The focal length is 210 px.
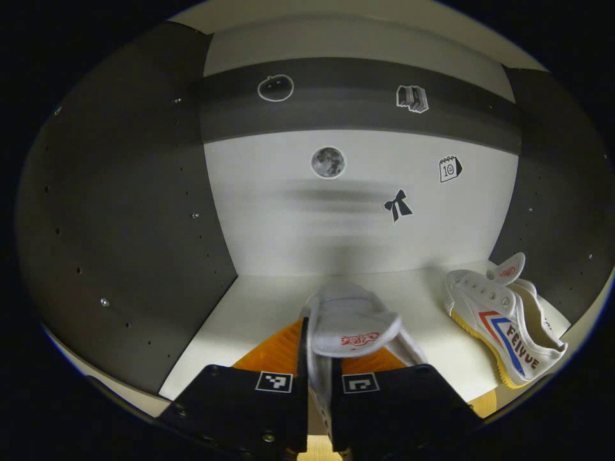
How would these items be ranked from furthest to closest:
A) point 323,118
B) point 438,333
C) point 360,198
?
point 360,198, point 323,118, point 438,333

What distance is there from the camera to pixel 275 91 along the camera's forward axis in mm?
210

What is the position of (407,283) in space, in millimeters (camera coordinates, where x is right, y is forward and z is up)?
(166, 305, -102)

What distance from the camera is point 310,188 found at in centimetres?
28.9

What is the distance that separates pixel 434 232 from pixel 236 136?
36.8 centimetres

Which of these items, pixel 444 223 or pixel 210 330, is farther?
pixel 444 223

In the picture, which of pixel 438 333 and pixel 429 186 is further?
pixel 429 186

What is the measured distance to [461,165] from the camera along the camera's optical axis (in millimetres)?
242

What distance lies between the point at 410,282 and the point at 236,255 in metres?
0.316

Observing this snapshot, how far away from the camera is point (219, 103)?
0.219 meters

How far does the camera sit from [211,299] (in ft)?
0.888

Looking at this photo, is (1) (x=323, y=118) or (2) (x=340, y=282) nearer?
(1) (x=323, y=118)

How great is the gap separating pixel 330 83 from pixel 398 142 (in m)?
0.132

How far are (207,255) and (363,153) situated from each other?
0.280 meters

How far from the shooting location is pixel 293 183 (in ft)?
0.938

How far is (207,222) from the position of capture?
291 millimetres

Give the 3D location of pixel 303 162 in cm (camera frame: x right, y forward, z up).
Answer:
(-0.6, 26.8, 10.7)

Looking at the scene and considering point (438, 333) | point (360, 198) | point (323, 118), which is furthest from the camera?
point (360, 198)

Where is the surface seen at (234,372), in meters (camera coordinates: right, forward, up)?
(-0.029, 0.056, -0.061)

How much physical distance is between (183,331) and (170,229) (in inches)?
5.40

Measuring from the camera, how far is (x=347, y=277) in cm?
35.0

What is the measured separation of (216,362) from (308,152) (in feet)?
1.035

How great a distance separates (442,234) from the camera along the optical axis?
1.037 ft
